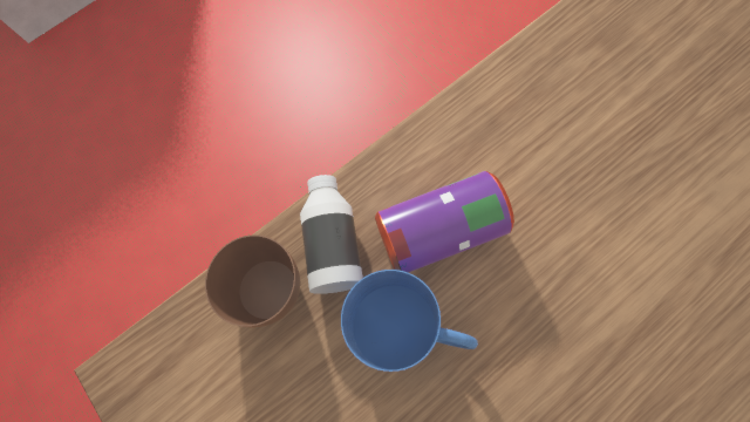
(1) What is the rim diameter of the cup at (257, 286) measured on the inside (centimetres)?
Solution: 8.2
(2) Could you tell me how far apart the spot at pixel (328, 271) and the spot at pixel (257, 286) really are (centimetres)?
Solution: 9.7
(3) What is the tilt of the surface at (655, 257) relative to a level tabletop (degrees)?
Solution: 0
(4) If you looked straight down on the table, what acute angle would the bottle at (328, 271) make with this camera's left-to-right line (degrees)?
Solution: 81
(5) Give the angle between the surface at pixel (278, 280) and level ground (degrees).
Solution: 0
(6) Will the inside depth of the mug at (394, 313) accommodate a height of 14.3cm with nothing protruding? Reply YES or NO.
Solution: NO
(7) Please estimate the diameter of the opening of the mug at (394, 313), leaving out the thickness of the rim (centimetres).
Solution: 8.2
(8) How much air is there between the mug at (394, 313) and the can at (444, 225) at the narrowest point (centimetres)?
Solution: 0.5
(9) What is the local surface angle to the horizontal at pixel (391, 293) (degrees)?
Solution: 0
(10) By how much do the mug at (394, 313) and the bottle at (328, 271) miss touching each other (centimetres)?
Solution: 0.7
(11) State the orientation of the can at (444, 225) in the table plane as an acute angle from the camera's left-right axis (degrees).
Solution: 21
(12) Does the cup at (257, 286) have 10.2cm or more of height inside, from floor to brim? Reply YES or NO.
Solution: NO
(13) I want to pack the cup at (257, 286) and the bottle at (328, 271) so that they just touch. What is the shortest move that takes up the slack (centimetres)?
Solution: 0.8
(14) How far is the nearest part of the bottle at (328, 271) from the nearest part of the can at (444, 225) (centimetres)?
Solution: 2.2
